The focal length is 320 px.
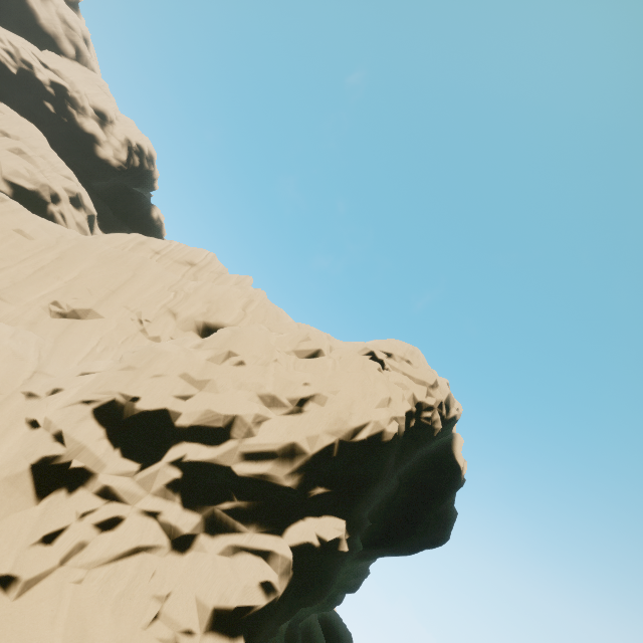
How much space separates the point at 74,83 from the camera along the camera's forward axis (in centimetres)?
6769

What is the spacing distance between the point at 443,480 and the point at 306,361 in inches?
462

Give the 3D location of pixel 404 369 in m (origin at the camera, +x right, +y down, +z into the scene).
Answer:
(4.56, 2.63, 17.70)

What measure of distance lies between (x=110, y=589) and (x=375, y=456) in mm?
9283

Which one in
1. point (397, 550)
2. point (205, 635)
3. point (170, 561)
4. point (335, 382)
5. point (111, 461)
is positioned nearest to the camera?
point (205, 635)

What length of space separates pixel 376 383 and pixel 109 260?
21.6m

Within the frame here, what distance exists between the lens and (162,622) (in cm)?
931

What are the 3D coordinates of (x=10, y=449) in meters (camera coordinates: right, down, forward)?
(-9.70, 4.00, 10.03)

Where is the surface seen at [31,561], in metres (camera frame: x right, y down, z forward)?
(-8.03, 6.64, 8.91)

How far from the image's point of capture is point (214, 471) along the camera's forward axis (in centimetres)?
1147

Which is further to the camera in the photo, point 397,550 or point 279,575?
point 397,550

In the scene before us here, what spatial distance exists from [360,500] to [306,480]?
7.72 ft

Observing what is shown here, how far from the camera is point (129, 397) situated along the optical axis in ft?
38.2

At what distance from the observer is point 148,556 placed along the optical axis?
397 inches

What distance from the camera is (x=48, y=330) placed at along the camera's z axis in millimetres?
16375

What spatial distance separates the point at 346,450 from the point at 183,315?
1471 cm

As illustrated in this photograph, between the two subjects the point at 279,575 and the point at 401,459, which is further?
the point at 401,459

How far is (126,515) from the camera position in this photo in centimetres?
1051

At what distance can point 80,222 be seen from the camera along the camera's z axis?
200ft

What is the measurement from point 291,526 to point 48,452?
833 centimetres

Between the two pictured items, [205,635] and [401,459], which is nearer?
[205,635]

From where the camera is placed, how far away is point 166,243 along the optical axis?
31.2 m

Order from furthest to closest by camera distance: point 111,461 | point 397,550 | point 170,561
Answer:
point 397,550 → point 111,461 → point 170,561
